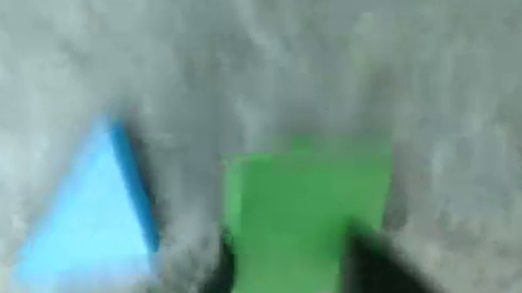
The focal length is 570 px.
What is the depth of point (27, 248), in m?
0.126
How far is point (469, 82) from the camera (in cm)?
11.3
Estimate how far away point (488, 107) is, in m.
0.115
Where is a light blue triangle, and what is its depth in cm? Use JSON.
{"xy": [92, 225], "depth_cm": 11.9}
